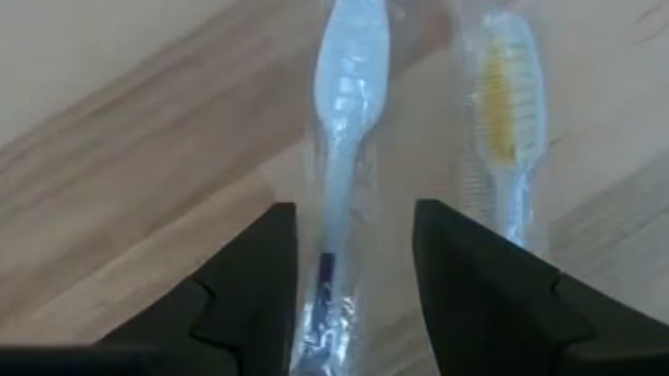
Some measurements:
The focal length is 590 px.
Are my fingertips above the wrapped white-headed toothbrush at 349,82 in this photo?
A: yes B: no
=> B
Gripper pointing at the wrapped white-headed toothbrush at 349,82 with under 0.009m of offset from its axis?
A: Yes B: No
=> B
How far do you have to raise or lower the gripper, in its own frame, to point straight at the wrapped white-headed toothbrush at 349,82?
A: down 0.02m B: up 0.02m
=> B
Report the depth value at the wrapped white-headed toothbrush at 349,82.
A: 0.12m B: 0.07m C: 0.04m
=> A
